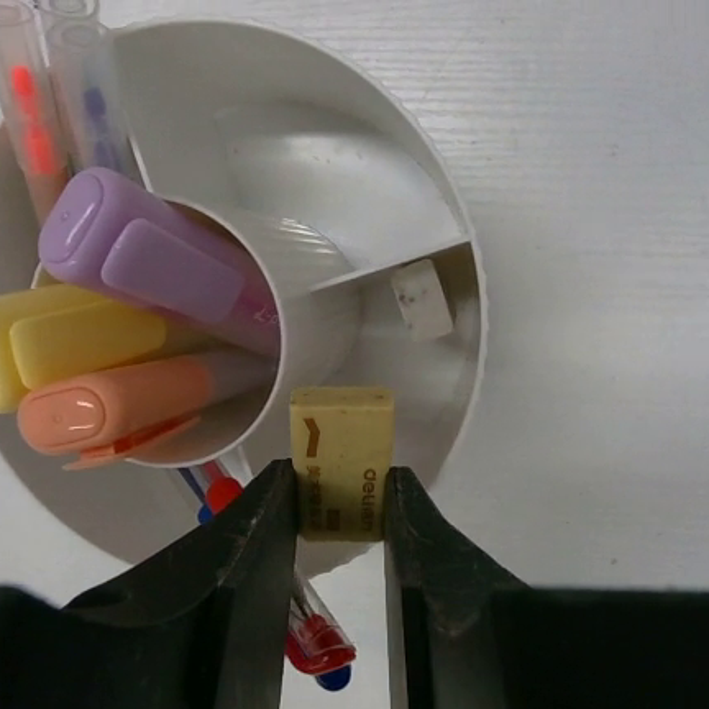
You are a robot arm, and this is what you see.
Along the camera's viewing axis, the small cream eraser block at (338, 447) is 0.133 m out.
